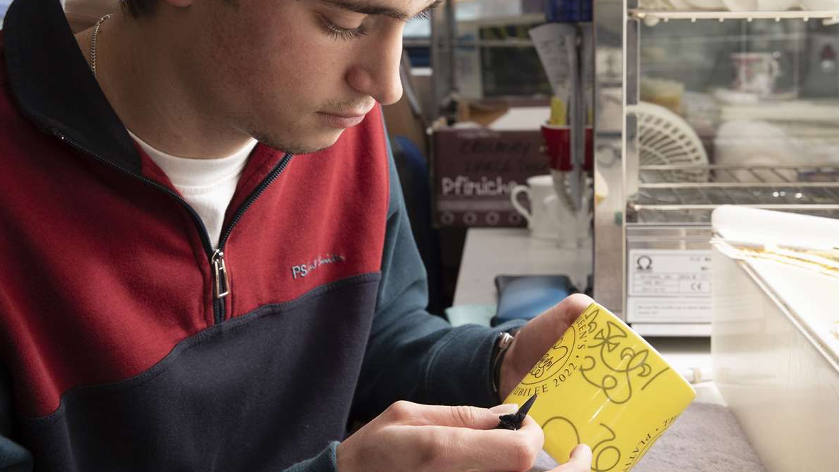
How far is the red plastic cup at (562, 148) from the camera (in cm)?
192.1
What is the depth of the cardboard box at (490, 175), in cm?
231.4
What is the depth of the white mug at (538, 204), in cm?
211.9
